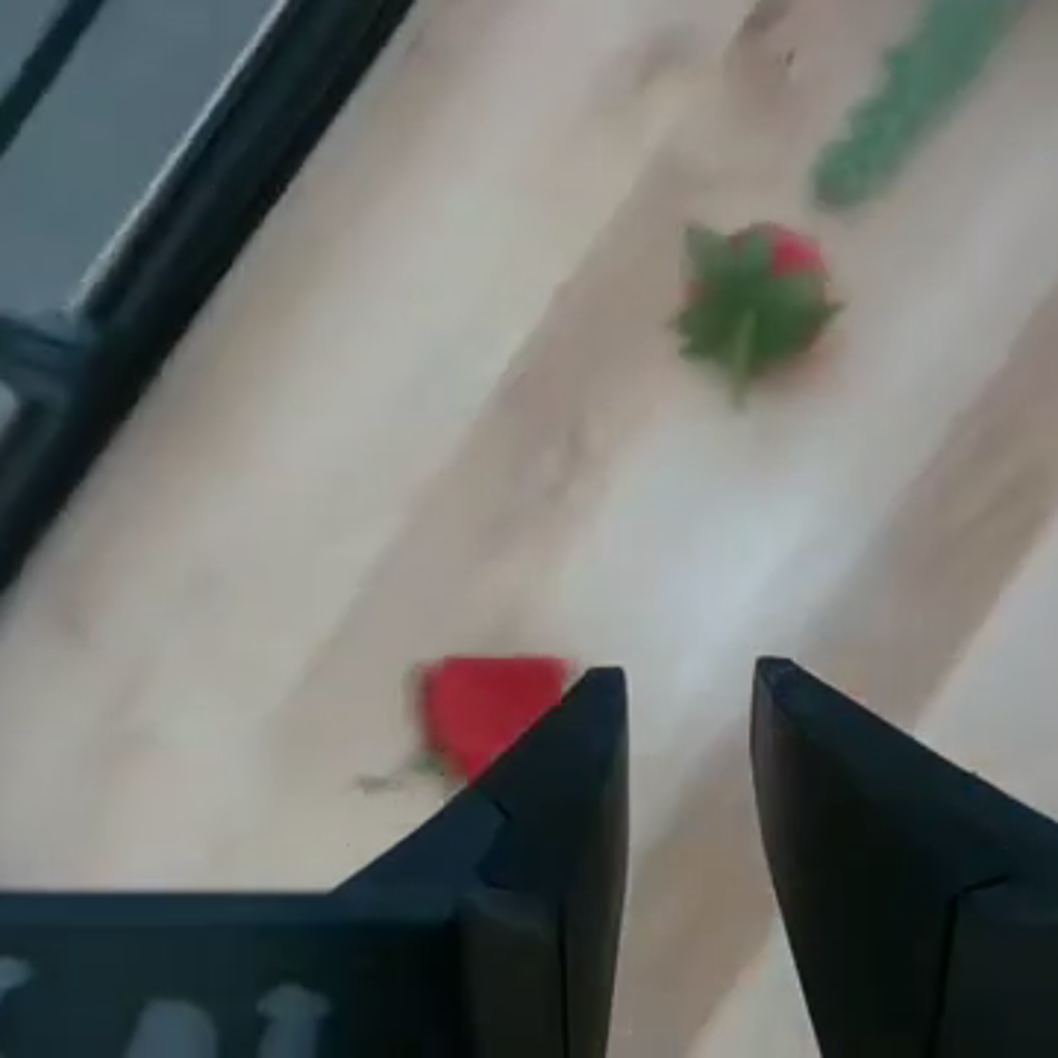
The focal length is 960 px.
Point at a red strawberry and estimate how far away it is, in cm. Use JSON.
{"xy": [489, 695], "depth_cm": 21.2}
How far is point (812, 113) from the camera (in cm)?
23.8
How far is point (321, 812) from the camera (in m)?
0.24
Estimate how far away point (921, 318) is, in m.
0.22
